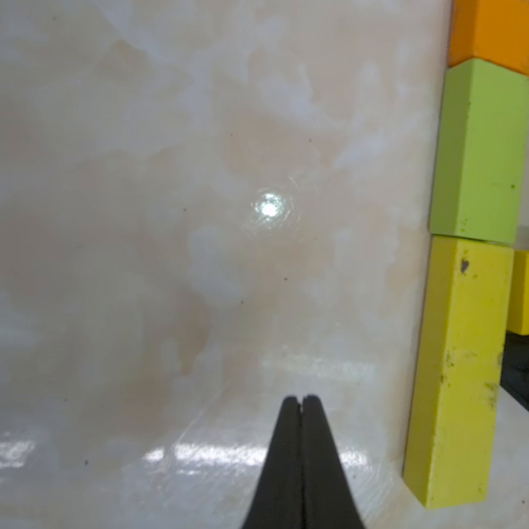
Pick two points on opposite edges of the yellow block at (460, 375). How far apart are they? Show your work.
Actual size ≈ 3.1 cm
Opposite edges: (416, 370), (499, 380)
Apparent size = √((499 - 416)² + (380 - 370)²) = 84 px
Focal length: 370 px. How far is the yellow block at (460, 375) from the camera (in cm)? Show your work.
Depth = focal length × actual size / apparent size = 370 × 3.1 / 84 = 13.7 cm
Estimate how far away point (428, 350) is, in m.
0.134
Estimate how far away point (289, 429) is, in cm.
8.1
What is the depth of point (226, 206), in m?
0.114
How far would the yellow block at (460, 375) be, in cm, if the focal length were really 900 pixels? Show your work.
Depth = focal length × actual size / apparent size = 900 × 3.1 / 84 = 33.2 cm
